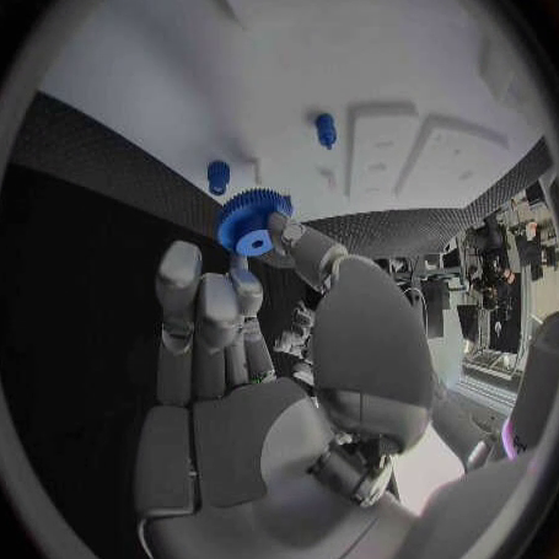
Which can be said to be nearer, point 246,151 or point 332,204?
point 246,151

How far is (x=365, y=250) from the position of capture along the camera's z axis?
1.561 feet

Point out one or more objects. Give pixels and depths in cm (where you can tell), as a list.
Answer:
- small blue peg (216,177): 13.4 cm
- blue gear (252,221)

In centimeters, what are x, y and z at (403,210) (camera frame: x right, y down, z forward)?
(21.0, -9.4, 22.7)

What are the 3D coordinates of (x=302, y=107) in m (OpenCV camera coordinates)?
(0.017, -0.096, 0.092)

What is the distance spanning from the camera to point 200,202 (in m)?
0.204

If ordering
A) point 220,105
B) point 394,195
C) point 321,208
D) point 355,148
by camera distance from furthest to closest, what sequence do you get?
point 321,208, point 394,195, point 355,148, point 220,105

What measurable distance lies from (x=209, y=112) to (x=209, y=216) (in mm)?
171

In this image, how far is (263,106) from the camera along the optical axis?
0.091m

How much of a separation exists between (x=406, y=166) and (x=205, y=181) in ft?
0.698

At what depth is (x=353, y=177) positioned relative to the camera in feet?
0.511

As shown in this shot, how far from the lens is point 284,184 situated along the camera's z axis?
7.16 inches

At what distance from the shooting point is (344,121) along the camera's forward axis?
0.099 metres

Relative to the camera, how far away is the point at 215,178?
13.4 cm

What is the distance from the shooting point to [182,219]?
24.0cm

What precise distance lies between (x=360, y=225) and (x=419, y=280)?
44.61 inches

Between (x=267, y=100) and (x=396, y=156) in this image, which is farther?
(x=396, y=156)

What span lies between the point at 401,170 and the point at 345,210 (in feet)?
0.362
